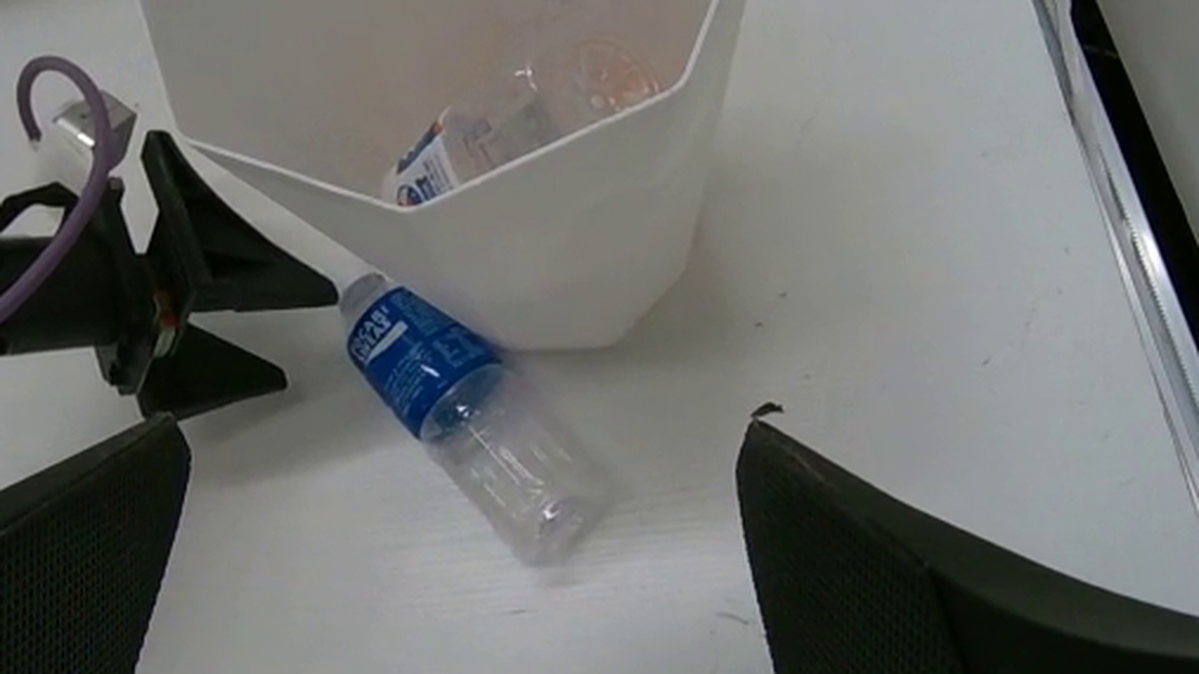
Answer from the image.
Prompt: More than 5.7 inches wide: is that true of the bottle at column 483, row 426? Yes or no?
Response: no

